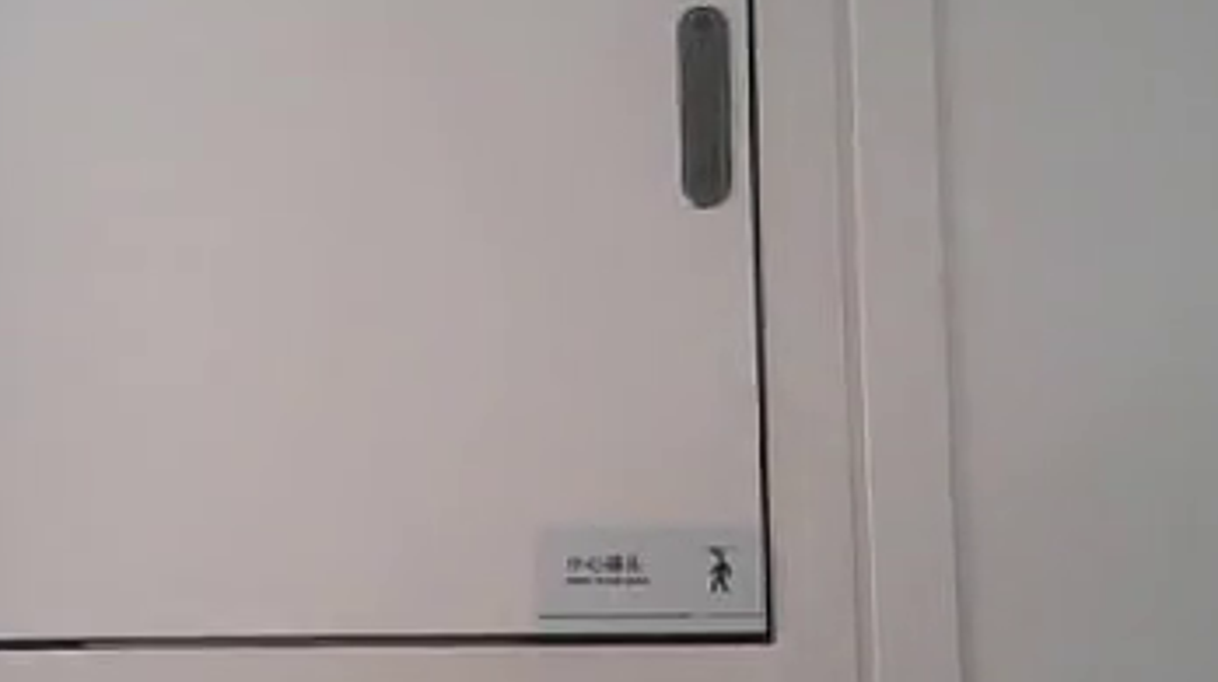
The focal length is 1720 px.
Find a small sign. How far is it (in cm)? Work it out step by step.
Pixel: (638, 578)
Endpoints: (537, 578), (764, 578)
Apparent span = 764 - 537 = 227 px
Real span ≈ 14.7 cm
Depth = focal length × real span / apparent span = 1720 × 14.7 / 227 = 111.4 cm
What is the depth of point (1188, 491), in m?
1.111
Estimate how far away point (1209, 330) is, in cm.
112.3
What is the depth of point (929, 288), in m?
1.133
